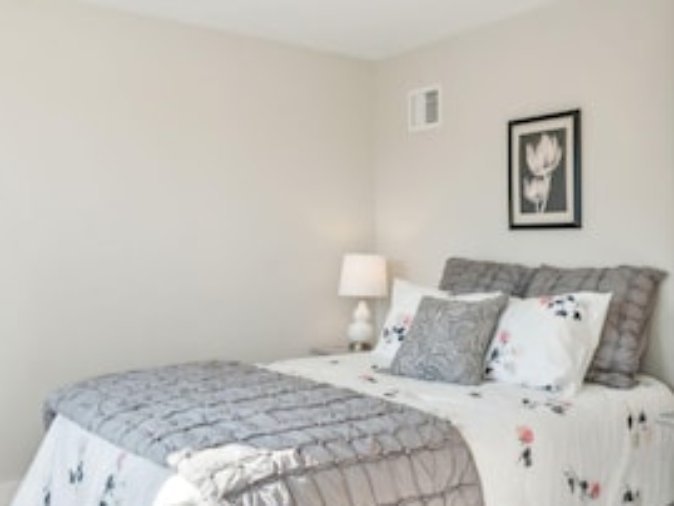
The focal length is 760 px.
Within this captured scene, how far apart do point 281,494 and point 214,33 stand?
2973mm

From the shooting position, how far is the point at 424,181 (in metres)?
4.47

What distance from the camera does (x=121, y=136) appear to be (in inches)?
155

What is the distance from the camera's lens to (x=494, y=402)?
2709mm

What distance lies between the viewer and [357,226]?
15.8 feet

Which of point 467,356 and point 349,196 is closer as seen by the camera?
point 467,356

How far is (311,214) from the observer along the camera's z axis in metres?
4.62

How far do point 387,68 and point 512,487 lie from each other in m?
3.07

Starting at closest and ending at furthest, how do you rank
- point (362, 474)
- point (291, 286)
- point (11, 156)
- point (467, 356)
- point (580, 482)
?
1. point (362, 474)
2. point (580, 482)
3. point (467, 356)
4. point (11, 156)
5. point (291, 286)

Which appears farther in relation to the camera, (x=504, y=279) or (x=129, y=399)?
(x=504, y=279)

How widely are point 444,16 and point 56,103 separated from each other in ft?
6.50

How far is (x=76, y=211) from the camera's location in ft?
12.5

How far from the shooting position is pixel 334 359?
3750 mm

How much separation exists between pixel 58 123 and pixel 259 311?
1453mm

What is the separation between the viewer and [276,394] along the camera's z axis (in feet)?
9.02

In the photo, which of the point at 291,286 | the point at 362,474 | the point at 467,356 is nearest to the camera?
the point at 362,474

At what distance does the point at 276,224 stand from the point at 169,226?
65 centimetres

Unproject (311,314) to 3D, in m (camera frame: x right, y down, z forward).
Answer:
(-0.13, 0.37, 4.63)

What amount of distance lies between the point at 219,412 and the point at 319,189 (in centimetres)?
236

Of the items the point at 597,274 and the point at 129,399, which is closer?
the point at 129,399

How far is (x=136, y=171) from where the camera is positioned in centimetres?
399

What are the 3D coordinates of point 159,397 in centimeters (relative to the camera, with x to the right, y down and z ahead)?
(-61, 50, 276)

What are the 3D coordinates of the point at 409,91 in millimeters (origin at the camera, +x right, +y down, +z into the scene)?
(460, -990, 4575)
